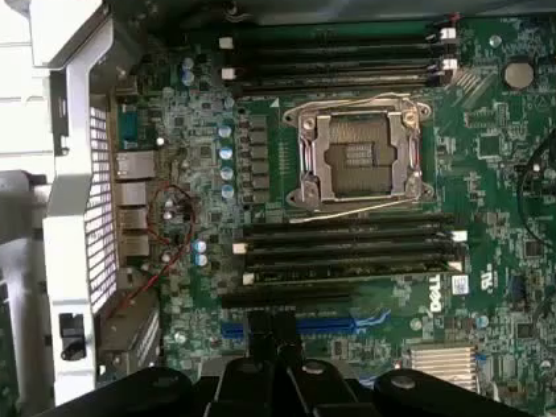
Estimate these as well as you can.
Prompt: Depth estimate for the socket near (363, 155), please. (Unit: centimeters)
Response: 36.0 cm

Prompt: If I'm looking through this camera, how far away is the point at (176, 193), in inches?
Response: 13.9 in

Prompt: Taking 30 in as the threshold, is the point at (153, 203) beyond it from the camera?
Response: no

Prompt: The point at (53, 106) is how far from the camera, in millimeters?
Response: 212 mm

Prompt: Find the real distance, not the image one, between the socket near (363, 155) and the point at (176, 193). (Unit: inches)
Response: 5.1 in

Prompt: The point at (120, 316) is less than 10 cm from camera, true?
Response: no

